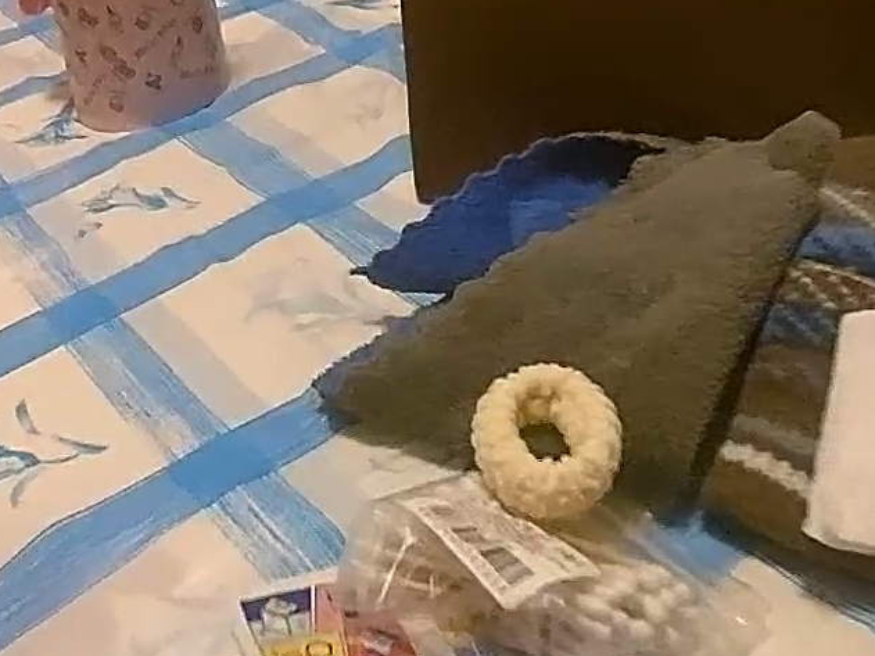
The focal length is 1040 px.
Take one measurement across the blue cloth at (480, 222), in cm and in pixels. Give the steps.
True size ~ 10.7 cm
Endpoints: (377, 285), (629, 133)
Size in the image = sqrt((629 - 377)**2 + (285 - 133)**2) = 294 px
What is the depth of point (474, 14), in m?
0.372
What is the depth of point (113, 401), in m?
0.346
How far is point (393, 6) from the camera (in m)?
0.597
